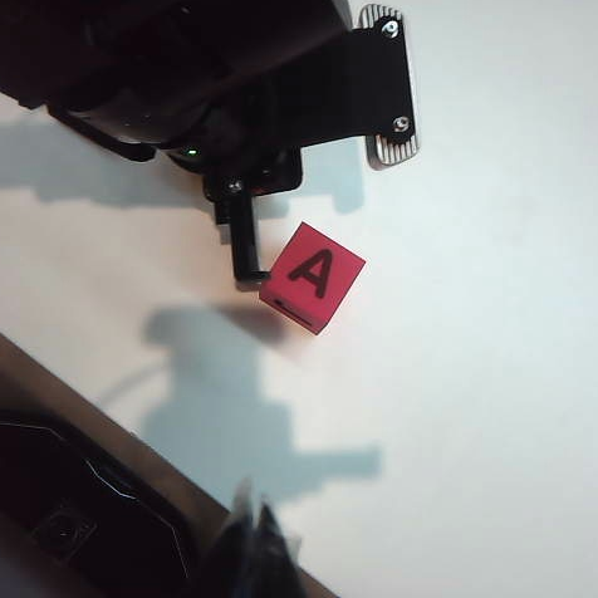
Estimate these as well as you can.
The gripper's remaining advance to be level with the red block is twenty-six centimetres.
